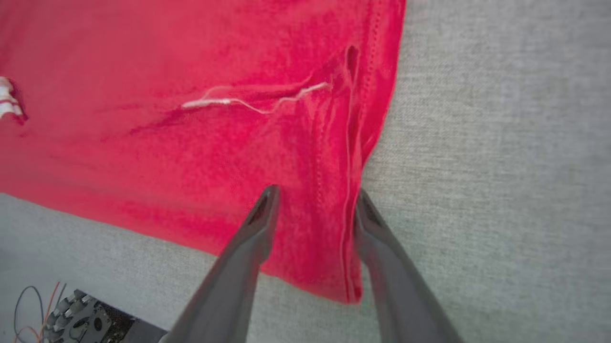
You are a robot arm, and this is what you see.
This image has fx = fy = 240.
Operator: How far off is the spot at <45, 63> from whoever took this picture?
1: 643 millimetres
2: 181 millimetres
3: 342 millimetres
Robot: 2
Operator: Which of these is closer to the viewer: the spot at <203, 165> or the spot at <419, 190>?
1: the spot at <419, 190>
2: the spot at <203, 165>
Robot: 1
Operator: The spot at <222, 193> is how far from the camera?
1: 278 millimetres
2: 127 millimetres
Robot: 2
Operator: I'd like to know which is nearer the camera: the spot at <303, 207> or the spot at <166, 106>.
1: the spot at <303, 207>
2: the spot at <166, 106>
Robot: 1
